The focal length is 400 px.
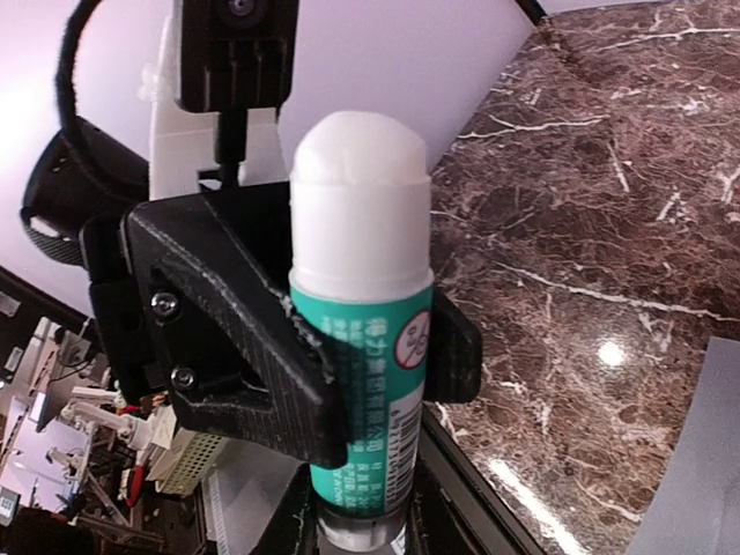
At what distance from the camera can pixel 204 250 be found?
79 mm

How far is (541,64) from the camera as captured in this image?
56.2cm

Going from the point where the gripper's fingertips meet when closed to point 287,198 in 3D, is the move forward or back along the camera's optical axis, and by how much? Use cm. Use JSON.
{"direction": "forward", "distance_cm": 2.5}

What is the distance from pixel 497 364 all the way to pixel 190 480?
2.390 feet

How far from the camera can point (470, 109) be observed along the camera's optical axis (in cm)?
69.5

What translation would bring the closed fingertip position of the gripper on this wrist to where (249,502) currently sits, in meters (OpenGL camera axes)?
(-0.189, -0.331, -0.493)

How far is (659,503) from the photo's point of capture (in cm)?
19.7

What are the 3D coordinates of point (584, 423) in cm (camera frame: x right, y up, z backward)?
(19.0, -12.3, -28.2)

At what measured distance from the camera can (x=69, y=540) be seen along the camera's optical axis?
153.1cm

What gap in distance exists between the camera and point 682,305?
25.5 cm

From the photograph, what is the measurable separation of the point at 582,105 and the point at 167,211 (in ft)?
1.803

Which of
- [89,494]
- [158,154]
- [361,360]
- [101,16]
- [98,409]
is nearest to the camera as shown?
[361,360]

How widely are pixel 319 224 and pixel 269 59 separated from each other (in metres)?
0.073

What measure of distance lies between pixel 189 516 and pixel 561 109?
3117 millimetres

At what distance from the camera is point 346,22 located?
56.4 cm

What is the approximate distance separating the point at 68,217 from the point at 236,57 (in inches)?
4.58

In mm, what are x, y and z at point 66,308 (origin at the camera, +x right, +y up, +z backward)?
(-509, -52, -559)

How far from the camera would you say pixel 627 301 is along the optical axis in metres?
0.301

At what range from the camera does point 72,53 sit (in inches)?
3.24

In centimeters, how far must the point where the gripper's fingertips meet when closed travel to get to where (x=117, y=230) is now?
9.9

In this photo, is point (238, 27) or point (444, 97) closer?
point (238, 27)

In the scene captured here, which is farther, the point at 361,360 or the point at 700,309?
the point at 700,309

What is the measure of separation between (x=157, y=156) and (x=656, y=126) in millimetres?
482

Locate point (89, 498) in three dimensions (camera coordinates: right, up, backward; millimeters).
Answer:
(-2307, -1889, -2481)

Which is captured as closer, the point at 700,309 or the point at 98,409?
the point at 700,309

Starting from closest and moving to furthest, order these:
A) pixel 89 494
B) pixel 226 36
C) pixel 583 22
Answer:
pixel 226 36
pixel 583 22
pixel 89 494

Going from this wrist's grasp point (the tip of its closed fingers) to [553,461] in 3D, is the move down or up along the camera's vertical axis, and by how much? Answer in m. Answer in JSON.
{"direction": "down", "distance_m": 0.105}
